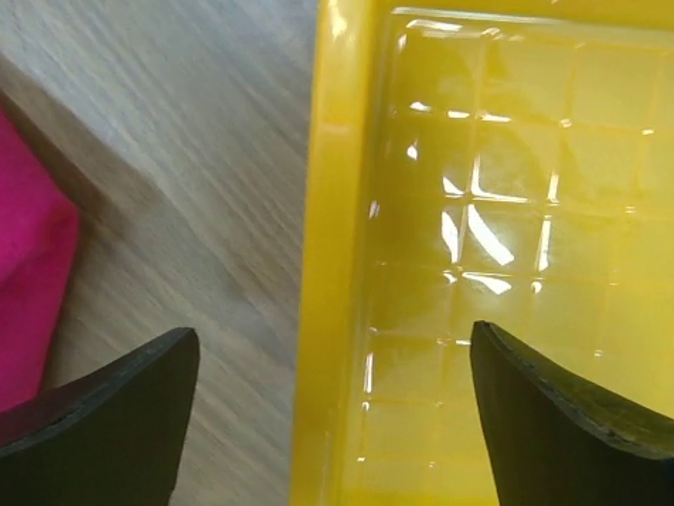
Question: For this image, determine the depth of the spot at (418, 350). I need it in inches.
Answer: The spot at (418, 350) appears at a camera distance of 8.0 in.

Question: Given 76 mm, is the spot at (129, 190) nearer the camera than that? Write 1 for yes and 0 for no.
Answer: 0

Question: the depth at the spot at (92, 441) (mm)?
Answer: The camera sees the spot at (92, 441) at a depth of 90 mm.

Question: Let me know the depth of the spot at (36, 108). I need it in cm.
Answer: The camera sees the spot at (36, 108) at a depth of 18.4 cm.

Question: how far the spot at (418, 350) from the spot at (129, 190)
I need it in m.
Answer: In the real scene, the spot at (418, 350) and the spot at (129, 190) are separated by 0.115 m, point to point.

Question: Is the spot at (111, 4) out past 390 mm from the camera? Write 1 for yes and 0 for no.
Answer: 0

